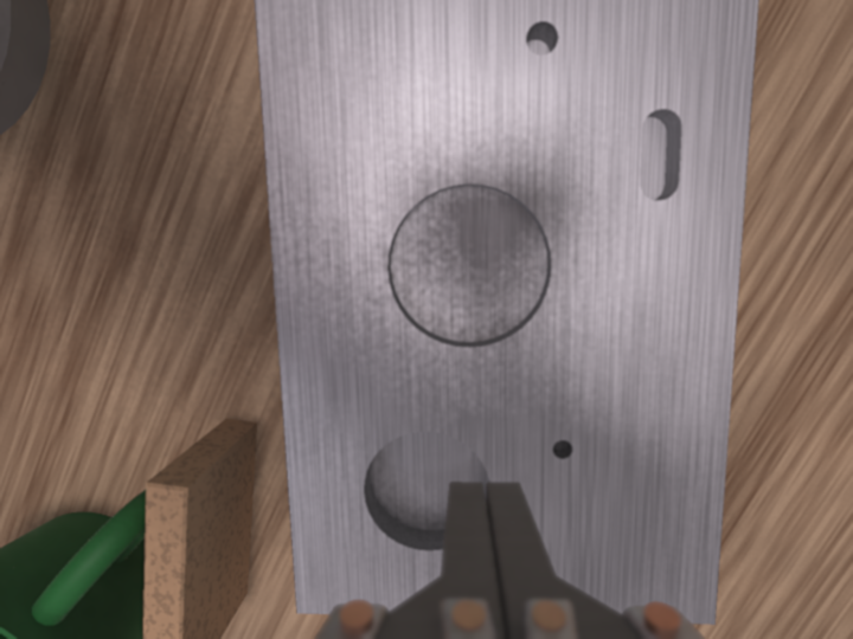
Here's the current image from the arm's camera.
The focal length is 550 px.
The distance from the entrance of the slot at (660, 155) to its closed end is 0.4 inches.
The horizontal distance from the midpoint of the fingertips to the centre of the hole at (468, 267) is 1.9 inches.
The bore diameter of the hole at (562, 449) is 0.2 inches.
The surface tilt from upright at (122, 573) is 6°.
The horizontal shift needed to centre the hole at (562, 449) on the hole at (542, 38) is 4.4 inches.
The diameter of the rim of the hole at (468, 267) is 1.8 inches.
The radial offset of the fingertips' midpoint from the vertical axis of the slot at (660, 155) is 3.6 inches.
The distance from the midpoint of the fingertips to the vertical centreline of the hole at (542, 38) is 4.3 inches.
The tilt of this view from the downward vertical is 10°.
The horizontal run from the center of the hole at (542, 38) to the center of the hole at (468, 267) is 2.5 inches.
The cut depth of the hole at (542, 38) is 0.6 inches.
